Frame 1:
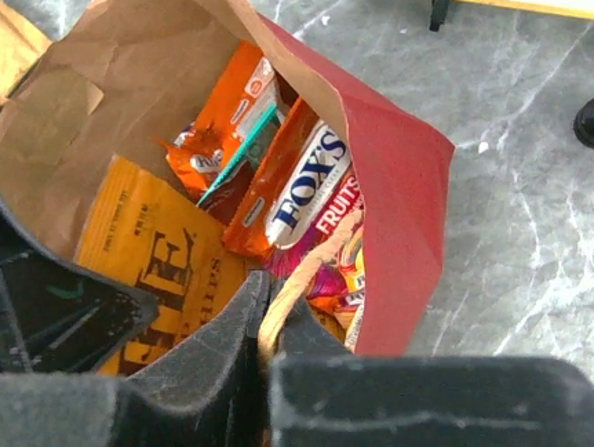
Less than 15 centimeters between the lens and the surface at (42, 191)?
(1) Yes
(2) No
2
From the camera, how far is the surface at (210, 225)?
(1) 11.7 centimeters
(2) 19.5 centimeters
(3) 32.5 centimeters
3
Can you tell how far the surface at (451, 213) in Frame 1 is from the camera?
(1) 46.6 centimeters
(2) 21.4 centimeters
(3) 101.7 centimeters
1
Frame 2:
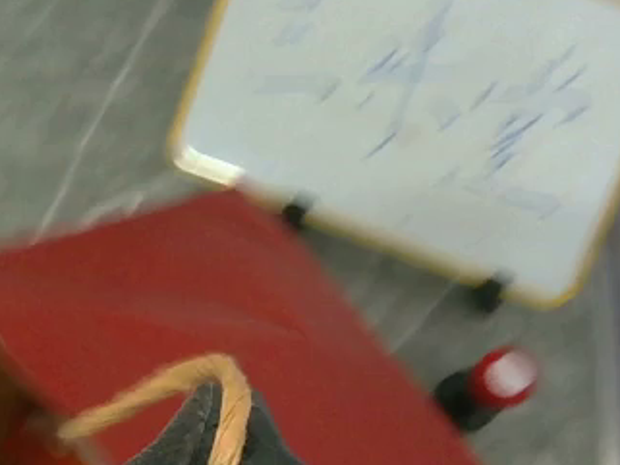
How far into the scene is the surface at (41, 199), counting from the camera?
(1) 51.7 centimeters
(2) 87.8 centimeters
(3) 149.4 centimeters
1
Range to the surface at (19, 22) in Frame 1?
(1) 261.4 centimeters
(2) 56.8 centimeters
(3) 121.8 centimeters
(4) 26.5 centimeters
2
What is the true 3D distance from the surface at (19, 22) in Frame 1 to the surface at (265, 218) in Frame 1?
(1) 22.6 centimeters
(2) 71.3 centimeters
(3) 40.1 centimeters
3
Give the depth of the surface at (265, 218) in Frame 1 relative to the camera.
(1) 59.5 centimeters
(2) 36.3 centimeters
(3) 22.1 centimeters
2
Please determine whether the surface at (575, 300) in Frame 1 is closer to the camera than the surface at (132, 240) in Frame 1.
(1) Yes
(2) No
2
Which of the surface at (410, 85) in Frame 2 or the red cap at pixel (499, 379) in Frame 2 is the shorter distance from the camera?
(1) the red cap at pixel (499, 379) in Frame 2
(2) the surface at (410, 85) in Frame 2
1
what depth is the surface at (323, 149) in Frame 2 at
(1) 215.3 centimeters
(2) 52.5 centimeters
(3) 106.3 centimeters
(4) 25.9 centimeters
2
